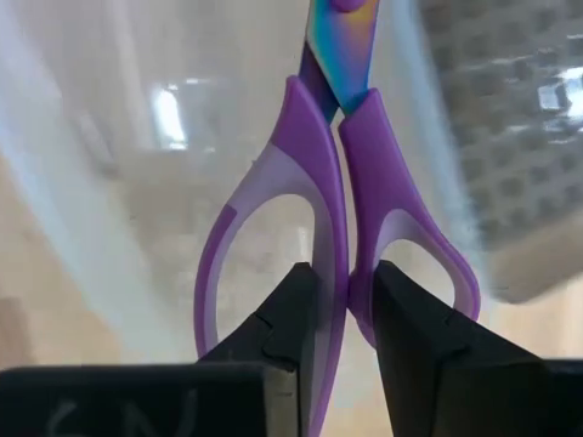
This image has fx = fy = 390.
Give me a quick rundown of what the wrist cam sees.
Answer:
Black gripper fingers are at the handles of a pair of purple scissors with shiny rainbow-tinted metal near the pivot. Behind them is a blurry, pale, glossy item that looks like clear plastic, with a grey textured item at the top right. The background is a light tan surface.
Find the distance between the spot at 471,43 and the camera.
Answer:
The camera is 6.9 in from the spot at 471,43.
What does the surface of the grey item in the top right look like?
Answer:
It has a regular grid of small, darker spots across it.
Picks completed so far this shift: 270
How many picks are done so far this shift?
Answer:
270 picks
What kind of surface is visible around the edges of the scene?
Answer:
A light tan, wood-toned surface
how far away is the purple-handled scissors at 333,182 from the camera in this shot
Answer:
The depth is 3.6 in.
